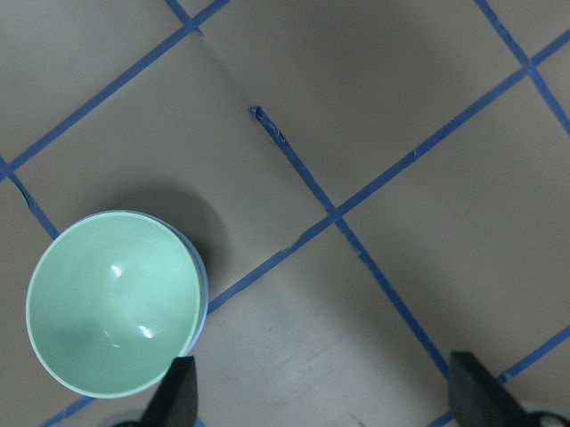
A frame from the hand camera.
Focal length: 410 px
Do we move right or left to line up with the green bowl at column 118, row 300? left
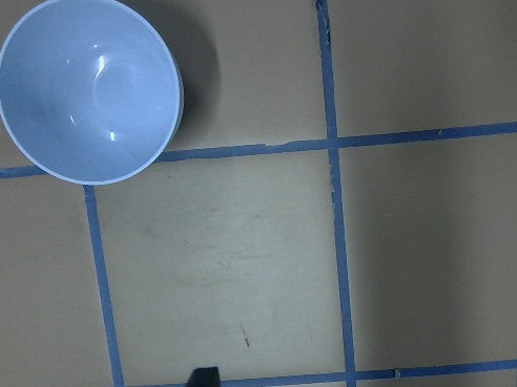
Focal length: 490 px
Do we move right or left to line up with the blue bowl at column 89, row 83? left
